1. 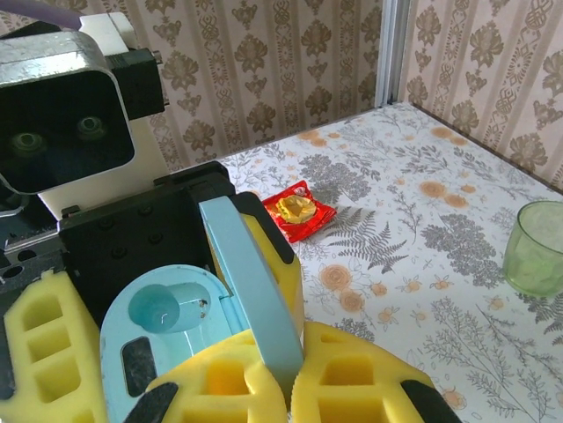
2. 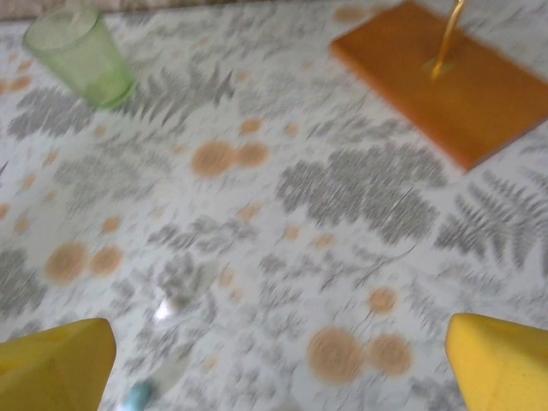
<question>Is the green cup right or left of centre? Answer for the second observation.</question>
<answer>Left</answer>
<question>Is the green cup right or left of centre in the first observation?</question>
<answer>Right</answer>
